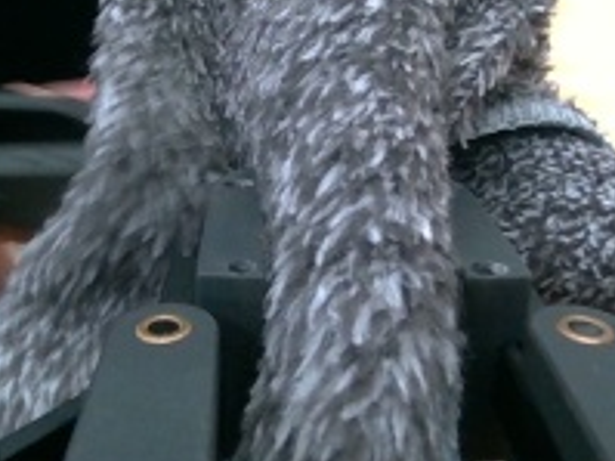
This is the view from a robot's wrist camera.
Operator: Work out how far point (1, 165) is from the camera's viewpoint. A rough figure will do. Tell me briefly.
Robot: Somewhere near 168 millimetres.
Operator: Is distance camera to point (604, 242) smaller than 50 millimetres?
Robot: No
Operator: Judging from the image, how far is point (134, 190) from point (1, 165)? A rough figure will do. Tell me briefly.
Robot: About 94 millimetres.
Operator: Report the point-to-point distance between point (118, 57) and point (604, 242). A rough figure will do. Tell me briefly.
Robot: Looks like 77 millimetres.
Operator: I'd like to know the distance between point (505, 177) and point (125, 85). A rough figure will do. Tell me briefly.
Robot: Looks like 60 millimetres.
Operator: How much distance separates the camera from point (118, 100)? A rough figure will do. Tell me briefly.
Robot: Estimated at 95 millimetres.
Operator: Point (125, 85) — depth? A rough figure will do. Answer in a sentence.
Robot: That's 96 millimetres.
